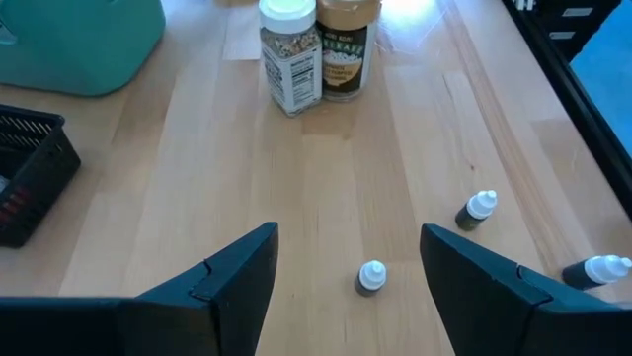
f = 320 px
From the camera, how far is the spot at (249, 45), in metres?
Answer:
Approximately 0.387 m.
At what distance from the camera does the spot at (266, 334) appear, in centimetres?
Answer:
Approximately 22.7 cm.
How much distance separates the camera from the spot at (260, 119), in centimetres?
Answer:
Approximately 32.8 cm.
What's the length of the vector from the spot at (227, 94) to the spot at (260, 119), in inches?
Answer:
Approximately 2.1 in.
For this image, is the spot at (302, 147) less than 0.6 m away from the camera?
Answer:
Yes.
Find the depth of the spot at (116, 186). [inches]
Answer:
Approximately 11.3 in.
